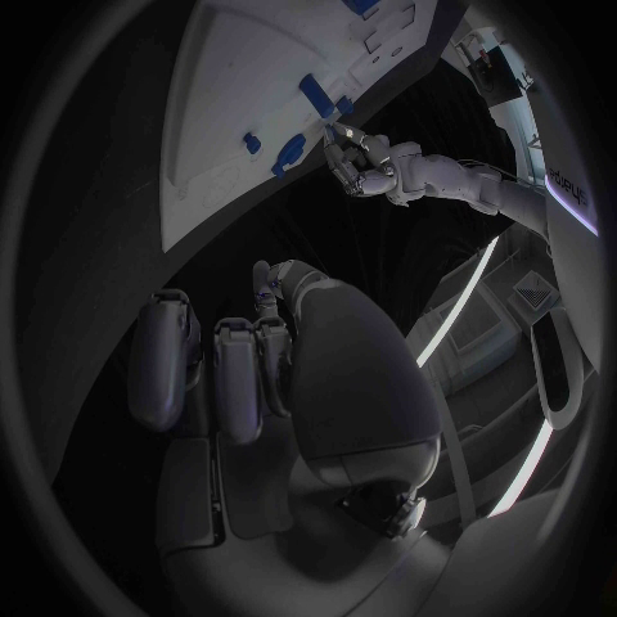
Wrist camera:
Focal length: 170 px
What's the camera's distance to point (261, 166) in centimetres? Roughly is fine. Reply in plain English.
It's 24 centimetres away.
Of point (189, 169) and point (323, 126), which has the smaller depth? Reply in plain English.
The nearer one is point (189, 169).
Point (199, 152) — depth in centimetres? Roughly is fine. Reply in plain English.
Its depth is about 9 centimetres.
Please tell me whether point (184, 219) or point (387, 265) is farther from the camera. Reply in plain English.
Point (387, 265) is further away.
